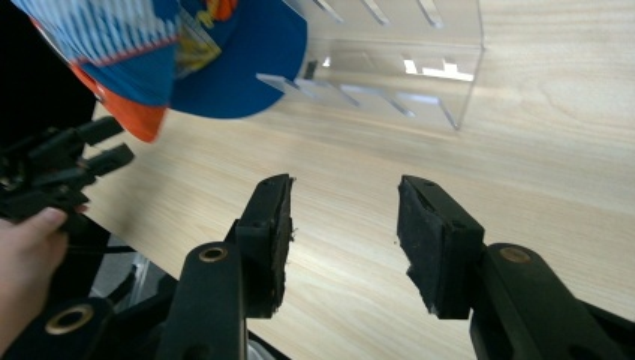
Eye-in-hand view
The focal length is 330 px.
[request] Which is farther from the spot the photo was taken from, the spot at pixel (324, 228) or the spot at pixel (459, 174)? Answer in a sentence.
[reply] The spot at pixel (324, 228) is the more distant one.
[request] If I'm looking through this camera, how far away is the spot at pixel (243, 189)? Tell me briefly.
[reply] Maybe 33.7 cm.
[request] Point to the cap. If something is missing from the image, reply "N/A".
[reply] (225, 68)
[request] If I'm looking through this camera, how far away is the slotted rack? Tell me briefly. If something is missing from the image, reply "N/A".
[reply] 25.0 cm from the camera.
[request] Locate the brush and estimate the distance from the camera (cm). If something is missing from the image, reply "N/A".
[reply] N/A
